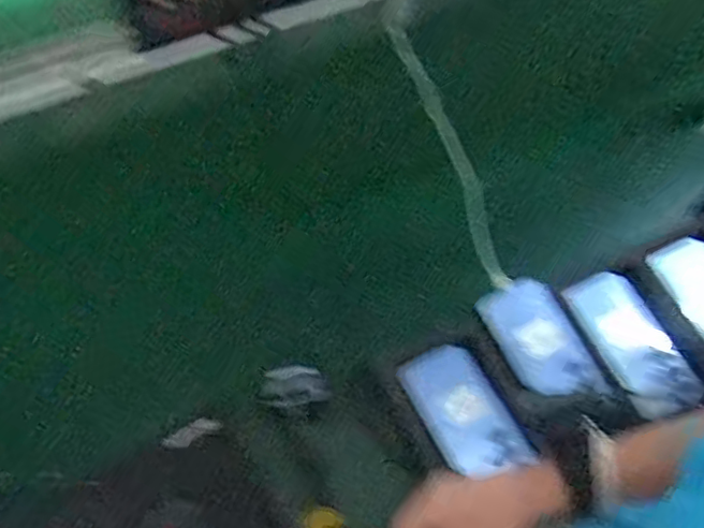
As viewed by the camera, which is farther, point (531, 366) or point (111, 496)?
point (531, 366)

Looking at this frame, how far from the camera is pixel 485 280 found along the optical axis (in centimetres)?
72.7

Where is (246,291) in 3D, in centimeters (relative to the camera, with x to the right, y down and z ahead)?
(-11.7, 3.1, 69.2)

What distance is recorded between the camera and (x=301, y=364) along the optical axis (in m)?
0.68

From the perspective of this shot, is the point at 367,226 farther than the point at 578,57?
No

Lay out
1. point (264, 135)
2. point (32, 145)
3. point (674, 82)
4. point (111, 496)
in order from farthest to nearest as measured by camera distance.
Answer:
1. point (674, 82)
2. point (32, 145)
3. point (264, 135)
4. point (111, 496)

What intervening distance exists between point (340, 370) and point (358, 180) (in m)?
0.21

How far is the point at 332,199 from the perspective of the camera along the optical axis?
2.274 feet

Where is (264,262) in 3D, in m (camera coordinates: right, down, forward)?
(-0.097, -0.001, 0.694)

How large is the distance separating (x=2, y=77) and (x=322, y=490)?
0.75 m

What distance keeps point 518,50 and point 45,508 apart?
774mm

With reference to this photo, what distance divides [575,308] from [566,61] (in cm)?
33.5

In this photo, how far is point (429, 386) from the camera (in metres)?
0.70

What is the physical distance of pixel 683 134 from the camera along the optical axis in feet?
2.98

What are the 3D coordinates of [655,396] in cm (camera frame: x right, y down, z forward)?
(34.3, 15.1, 71.1)

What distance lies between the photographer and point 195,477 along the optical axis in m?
0.64

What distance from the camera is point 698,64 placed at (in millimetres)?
862

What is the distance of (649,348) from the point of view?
2.416 feet

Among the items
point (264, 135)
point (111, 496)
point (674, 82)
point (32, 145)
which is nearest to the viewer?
point (111, 496)

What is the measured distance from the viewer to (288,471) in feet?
2.12

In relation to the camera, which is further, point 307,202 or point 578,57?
point 578,57

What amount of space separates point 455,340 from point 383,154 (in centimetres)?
22.8

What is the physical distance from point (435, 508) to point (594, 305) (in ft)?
1.14
